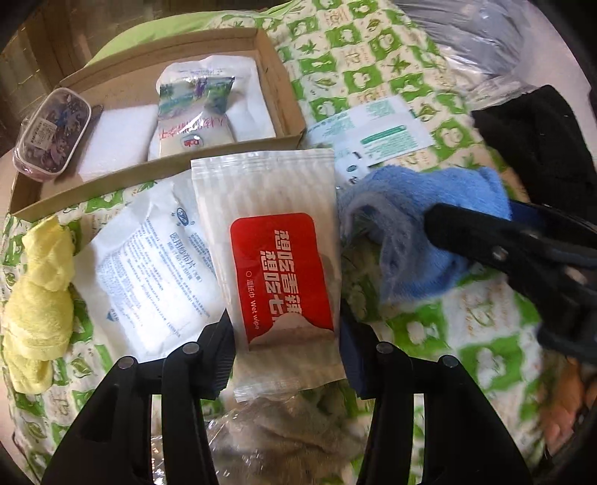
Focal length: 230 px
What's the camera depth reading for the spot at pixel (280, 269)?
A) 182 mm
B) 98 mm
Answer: B
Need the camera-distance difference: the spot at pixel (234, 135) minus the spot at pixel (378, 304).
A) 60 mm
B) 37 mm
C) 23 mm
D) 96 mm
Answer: C
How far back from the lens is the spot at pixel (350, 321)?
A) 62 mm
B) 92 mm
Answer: B
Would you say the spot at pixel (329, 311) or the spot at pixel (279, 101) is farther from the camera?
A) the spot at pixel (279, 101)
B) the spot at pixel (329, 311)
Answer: A
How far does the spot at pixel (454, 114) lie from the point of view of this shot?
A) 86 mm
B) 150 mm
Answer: B
